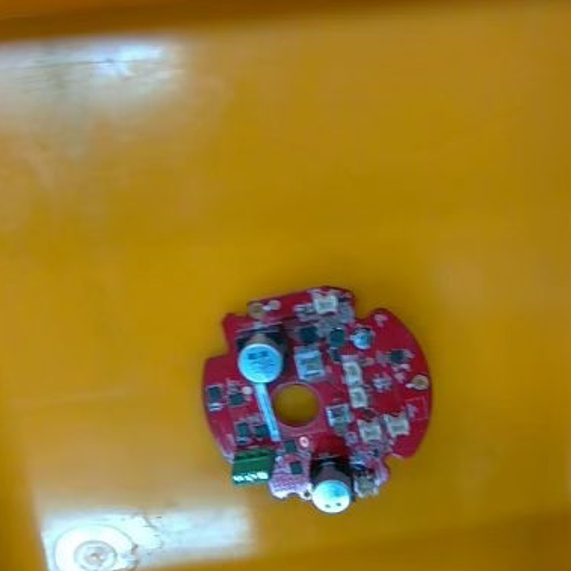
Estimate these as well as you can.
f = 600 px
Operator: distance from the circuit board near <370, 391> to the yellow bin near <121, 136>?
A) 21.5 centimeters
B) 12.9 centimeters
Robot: B
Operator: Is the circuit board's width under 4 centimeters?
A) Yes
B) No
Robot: B
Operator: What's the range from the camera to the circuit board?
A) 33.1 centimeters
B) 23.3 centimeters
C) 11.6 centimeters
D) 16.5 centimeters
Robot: B
